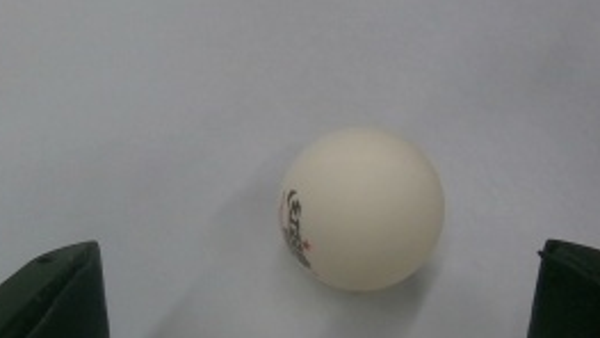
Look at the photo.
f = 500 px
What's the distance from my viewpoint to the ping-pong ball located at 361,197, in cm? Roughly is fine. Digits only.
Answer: 11
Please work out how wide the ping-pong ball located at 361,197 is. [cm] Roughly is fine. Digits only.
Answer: 4
